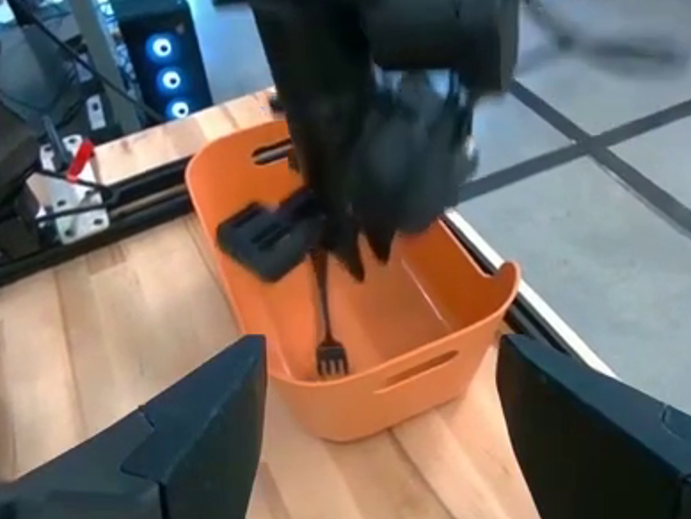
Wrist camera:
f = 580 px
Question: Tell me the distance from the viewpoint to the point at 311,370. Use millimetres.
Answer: 478 mm

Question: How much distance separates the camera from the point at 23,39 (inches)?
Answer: 103.8 in

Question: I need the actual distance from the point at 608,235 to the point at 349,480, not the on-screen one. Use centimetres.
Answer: 150.2 cm

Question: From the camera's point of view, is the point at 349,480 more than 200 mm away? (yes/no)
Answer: yes

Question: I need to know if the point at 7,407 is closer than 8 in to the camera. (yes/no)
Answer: no

